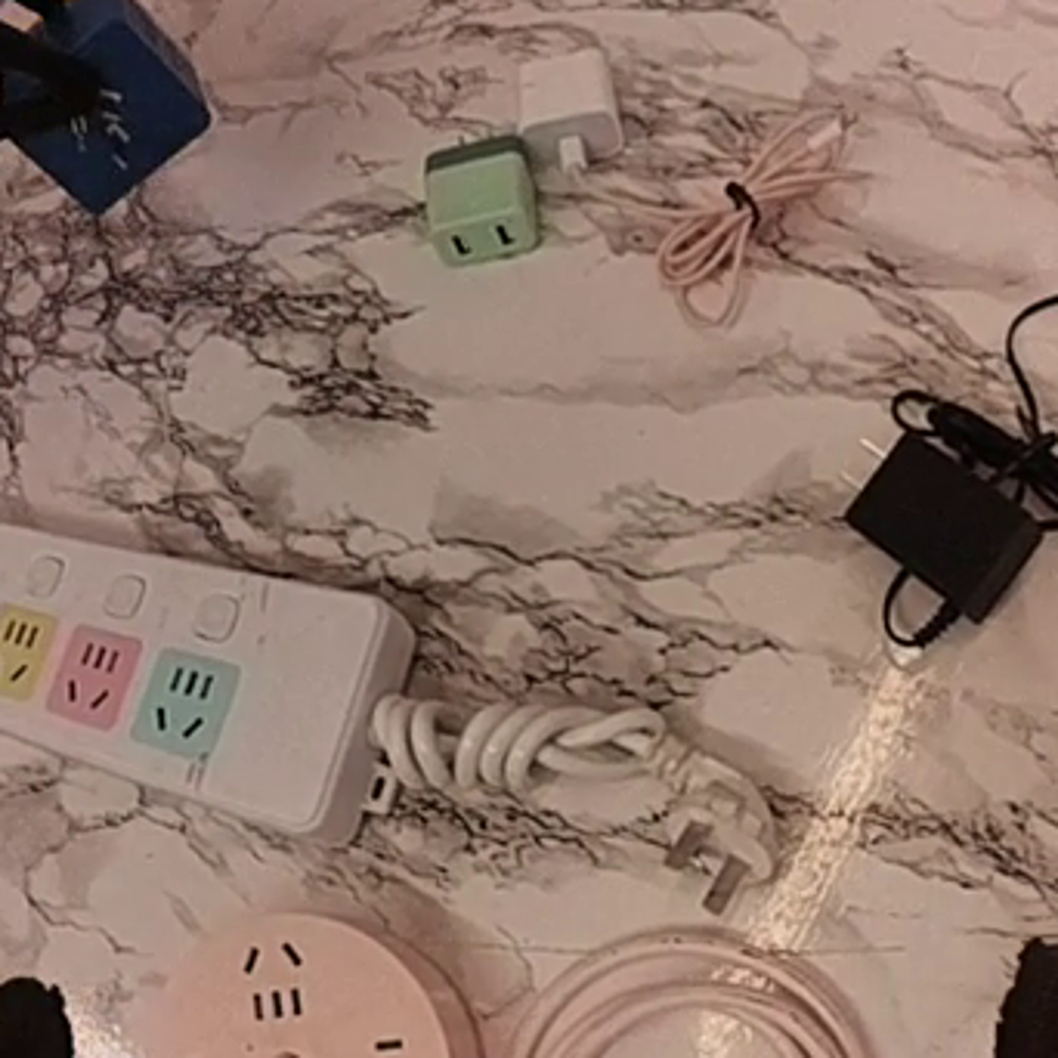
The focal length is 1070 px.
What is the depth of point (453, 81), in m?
0.48
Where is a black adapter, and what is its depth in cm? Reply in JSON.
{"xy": [954, 530], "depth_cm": 29.0}
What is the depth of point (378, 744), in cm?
32.5
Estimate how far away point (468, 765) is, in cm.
30.5
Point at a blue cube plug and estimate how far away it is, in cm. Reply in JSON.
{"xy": [156, 112], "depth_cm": 35.1}
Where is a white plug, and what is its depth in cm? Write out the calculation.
Position in the image: (570, 116)
Opposite edges: (522, 122), (616, 104)
Apparent size = sqrt((616 - 522)^2 + (122 - 104)^2) = 96 px
Actual size: about 3.9 cm
Depth = focal length * actual size / apparent size = 1070 * 3.9 / 96 = 43.5 cm
